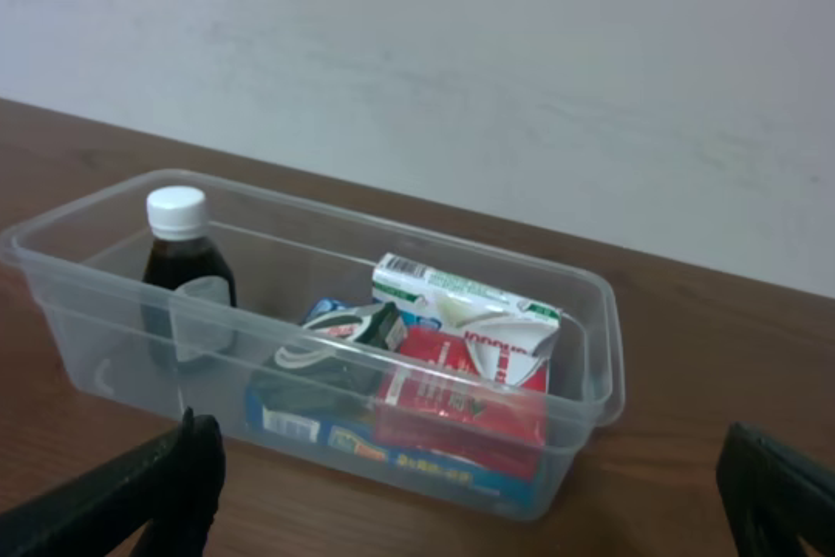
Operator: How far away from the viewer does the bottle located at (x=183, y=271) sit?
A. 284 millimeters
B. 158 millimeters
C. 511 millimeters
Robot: A.
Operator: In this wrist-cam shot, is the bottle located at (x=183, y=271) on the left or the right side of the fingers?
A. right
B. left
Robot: B.
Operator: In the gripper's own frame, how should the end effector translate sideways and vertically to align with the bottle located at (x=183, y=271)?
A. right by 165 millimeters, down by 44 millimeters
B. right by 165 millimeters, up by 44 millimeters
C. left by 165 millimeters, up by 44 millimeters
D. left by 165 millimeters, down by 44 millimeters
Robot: D.
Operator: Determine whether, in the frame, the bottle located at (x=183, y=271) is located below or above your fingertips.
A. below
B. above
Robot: B.
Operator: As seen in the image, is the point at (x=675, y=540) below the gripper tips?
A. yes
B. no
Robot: A.
